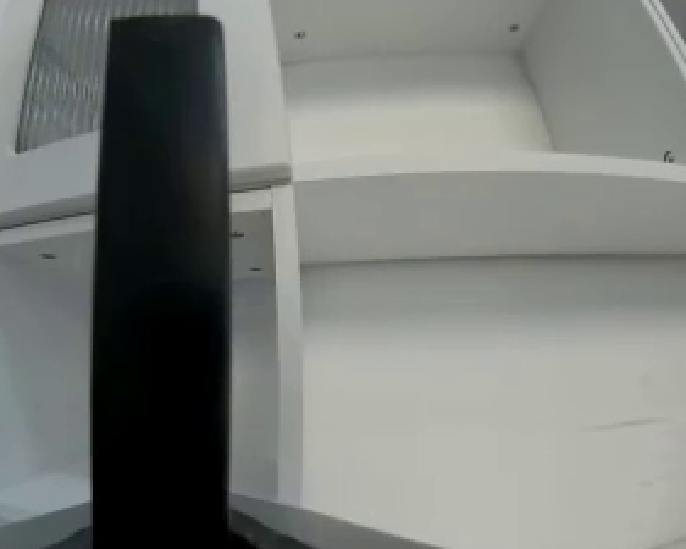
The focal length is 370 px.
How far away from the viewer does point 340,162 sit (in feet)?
0.845

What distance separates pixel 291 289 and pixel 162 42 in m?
0.186

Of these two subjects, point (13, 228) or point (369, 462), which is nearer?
point (13, 228)

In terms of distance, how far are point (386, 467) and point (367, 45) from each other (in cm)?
59.4

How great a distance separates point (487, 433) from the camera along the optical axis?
482 mm

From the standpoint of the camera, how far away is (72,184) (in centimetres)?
22.3

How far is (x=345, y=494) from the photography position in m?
0.449

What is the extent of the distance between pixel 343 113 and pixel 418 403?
16.37 inches

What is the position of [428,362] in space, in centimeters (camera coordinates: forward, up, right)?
(49.5, -11.0, 11.3)

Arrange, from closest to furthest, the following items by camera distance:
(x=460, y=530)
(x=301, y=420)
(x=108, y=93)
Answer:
(x=108, y=93)
(x=301, y=420)
(x=460, y=530)

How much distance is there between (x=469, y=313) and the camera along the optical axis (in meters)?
0.513

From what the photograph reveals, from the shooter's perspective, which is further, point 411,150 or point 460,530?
point 411,150

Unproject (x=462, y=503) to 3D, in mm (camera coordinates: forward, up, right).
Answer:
(461, -288, 176)

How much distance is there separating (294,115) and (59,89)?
35.1 centimetres

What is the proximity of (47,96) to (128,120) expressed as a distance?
32.2cm

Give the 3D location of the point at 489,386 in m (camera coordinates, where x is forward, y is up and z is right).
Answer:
(0.495, -0.139, 0.196)

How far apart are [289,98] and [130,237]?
0.566m

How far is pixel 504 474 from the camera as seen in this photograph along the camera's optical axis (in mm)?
473

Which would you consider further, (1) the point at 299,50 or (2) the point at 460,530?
(1) the point at 299,50

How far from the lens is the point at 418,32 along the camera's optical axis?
540 mm

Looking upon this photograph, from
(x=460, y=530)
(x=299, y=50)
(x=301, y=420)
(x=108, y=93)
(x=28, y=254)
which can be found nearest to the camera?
(x=108, y=93)

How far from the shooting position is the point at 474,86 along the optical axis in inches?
22.78

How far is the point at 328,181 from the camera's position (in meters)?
0.261
